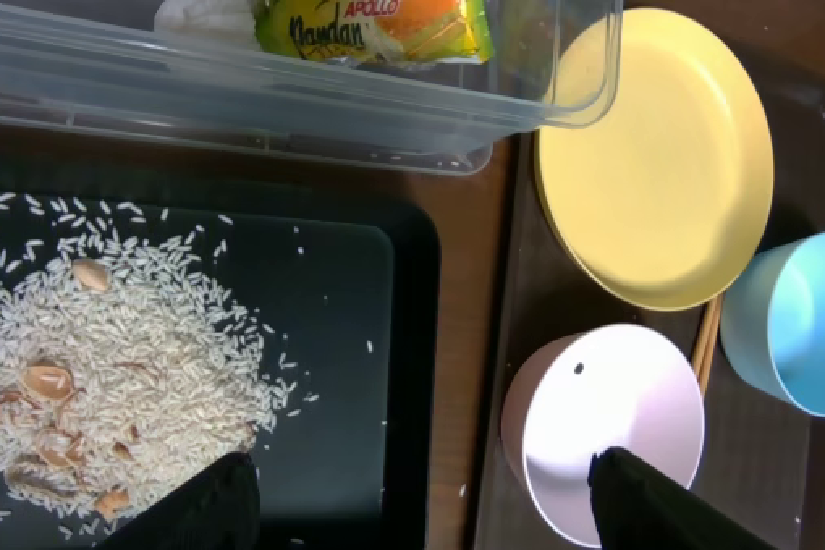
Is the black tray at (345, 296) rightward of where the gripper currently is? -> no
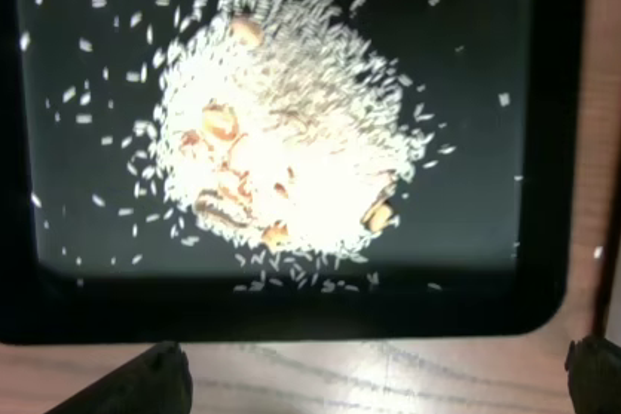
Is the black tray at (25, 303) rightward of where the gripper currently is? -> no
